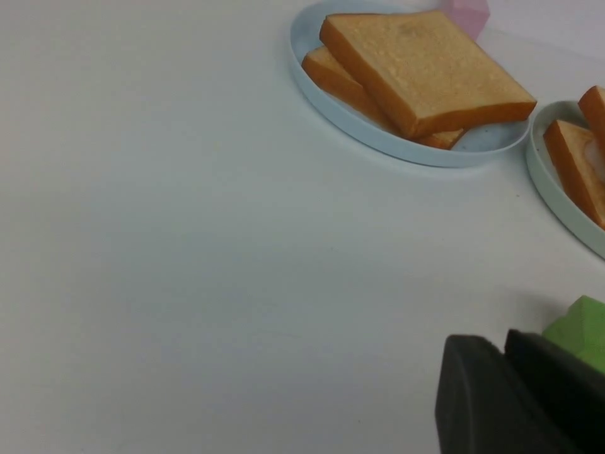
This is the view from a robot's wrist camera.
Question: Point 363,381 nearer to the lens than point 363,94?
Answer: yes

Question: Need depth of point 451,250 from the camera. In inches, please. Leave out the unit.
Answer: 12.8

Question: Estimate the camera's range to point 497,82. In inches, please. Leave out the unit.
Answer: 16.2

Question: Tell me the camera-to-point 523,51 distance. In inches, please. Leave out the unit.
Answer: 22.0

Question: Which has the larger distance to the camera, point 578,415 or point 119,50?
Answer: point 119,50

